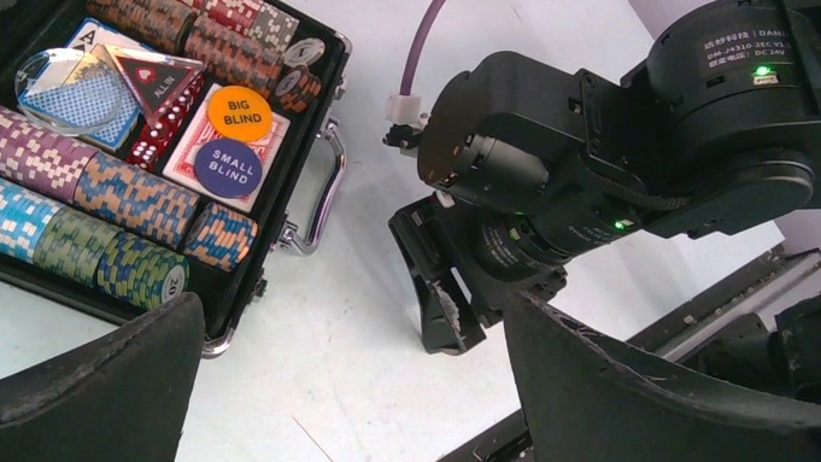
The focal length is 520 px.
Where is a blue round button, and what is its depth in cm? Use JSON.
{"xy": [229, 169], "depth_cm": 36.9}
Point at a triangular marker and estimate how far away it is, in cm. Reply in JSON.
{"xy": [158, 75], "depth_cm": 37.3}
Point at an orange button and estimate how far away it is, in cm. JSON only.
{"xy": [240, 113], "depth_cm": 39.0}
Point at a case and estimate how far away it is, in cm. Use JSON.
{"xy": [34, 27], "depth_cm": 34.2}
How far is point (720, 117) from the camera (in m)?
0.190
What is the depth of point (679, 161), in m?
0.203
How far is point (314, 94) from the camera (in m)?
0.407
